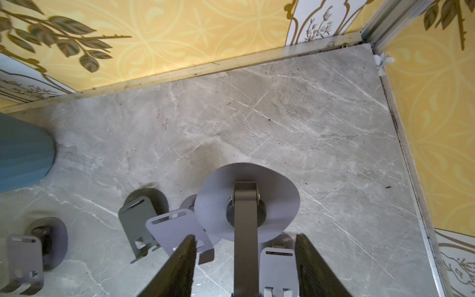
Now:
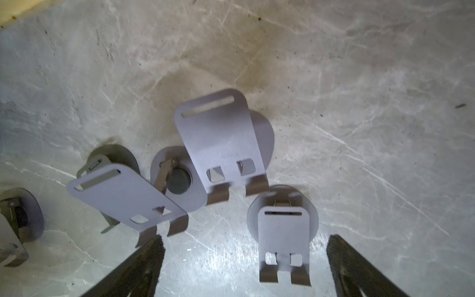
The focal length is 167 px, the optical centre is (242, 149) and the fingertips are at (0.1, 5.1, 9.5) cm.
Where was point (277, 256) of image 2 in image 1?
[273, 290]
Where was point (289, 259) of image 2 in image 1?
[282, 294]
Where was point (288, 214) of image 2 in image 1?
[282, 255]
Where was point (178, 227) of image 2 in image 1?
[205, 258]
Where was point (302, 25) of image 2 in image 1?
[294, 127]
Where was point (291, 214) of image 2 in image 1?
[285, 254]
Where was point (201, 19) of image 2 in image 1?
[232, 114]
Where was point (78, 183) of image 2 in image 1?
[156, 218]
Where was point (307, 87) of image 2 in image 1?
[297, 164]
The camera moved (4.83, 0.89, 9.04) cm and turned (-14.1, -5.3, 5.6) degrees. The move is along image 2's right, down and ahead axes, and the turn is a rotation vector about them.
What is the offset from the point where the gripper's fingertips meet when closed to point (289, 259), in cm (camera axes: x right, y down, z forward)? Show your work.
Match in image 1: (282, 294)
Lens distortion: small, but non-square pixels can throw off triangulation
Estimated depth ≈ 19.8 cm
Right of the camera ≈ 5.6 cm
Down from the camera ≈ 12.2 cm
From the fingertips = (right, down, depth) - fingertips = (5.6, 12.2, 19.8) - (0.1, 5.1, 9.5) = (5.5, 7.1, 10.3) cm
Between the fingers? no
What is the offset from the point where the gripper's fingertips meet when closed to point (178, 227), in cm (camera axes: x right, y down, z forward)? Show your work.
Match in image 1: (205, 258)
Lens distortion: small
Without the rotation = (205, 258) rotated by (14.1, 5.3, -5.6) degrees = (232, 208)
Disparity in x = 232 - 178 = 54 px
Pixels from centre = 232 - 242 = -10 px
Depth = (focal length × move right - pixels from centre × move ahead) / disparity = (167 × 4.83 - (-10) × 9.04) / 54 = (806.61 - (-90.4)) / 54 = 897.01 / 54 = 16.6 cm
Right of the camera ≈ -6.4 cm
Down from the camera ≈ 7.2 cm
From the fingertips = (right, down, depth) - fingertips = (-6.4, 7.2, 16.6) - (0.1, 5.1, 9.5) = (-6.5, 2.1, 7.1) cm
Between the fingers? no
